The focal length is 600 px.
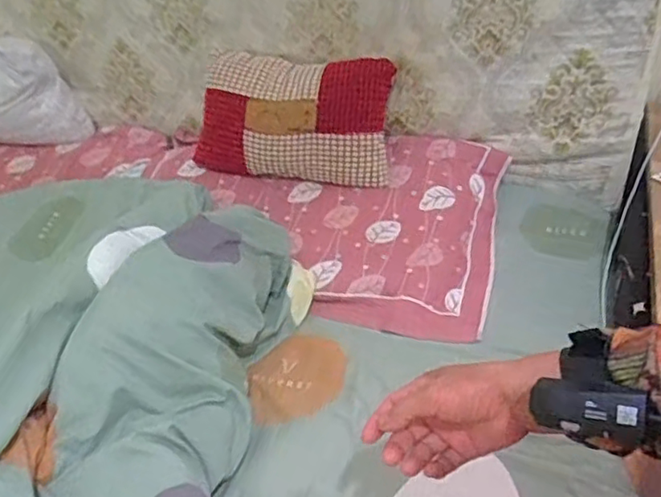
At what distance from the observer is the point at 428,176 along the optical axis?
46.47 inches

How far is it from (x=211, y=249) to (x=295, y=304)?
18.3 centimetres

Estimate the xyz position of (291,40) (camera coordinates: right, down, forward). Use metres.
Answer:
(-0.081, -0.427, 1.239)

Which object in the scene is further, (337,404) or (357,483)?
(337,404)

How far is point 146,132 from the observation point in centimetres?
143.0

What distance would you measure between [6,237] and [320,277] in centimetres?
60.7

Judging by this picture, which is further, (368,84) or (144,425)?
(368,84)

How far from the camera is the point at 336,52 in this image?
1213mm

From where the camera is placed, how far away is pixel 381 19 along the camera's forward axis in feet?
3.783

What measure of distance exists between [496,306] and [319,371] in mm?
322

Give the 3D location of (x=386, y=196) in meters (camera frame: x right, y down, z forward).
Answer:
(0.109, -0.100, 1.166)

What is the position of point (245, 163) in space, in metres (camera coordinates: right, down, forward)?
(-0.173, -0.172, 1.225)

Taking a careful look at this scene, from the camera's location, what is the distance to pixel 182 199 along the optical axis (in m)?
1.121

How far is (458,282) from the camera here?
1055 mm

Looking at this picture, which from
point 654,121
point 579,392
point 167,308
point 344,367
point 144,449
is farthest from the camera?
point 654,121

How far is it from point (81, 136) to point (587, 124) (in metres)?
1.140

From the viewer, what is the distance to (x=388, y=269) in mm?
1070

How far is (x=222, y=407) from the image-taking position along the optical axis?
2.782ft

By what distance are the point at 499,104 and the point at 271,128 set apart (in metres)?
0.439

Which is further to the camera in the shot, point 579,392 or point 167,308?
point 167,308

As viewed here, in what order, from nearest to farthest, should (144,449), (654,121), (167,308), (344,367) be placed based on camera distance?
(144,449) → (167,308) → (344,367) → (654,121)

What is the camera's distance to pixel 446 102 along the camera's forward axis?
1.190 m

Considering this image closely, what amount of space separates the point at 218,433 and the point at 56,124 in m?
0.946
